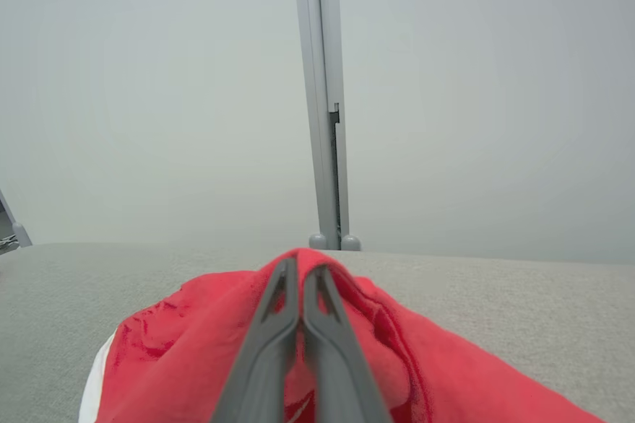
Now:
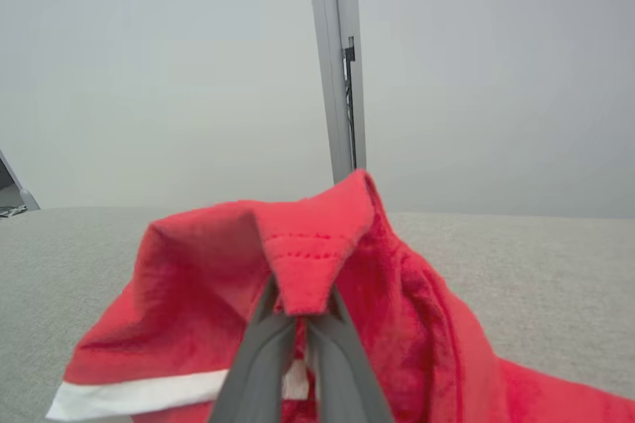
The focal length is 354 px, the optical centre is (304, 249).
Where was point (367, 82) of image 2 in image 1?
[349, 140]
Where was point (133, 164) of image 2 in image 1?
[130, 203]
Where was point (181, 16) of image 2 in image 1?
[188, 77]
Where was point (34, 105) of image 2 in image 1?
[38, 145]
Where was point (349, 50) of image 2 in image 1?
[334, 113]
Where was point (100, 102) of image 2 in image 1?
[105, 145]
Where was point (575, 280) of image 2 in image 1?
[514, 309]
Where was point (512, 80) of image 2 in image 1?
[471, 144]
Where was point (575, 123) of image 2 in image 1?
[524, 180]
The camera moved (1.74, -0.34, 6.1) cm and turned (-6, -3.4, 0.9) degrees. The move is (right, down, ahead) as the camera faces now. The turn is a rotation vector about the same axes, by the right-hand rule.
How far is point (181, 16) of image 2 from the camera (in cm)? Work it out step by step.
Same point in image 1: (188, 77)
Lens distortion: small
With the camera's turn undone = (188, 77) rotated by (6, 3.4, -0.9) degrees = (202, 34)
Shift in x = 202 - 181 = 21 px
Pixels from centre = 202 - 304 = -102 px
Depth = (focal length * move right - pixels from centre * move ahead) / shift = (354 * 1.74 - (-102) * 6.1) / 21 = (615.96 - (-622.2)) / 21 = 1238.16 / 21 = 59.0 cm
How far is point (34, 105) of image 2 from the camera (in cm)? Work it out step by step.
Same point in image 1: (38, 145)
Lens distortion: too large to triangulate
Depth by eye ≈ 81.4 cm
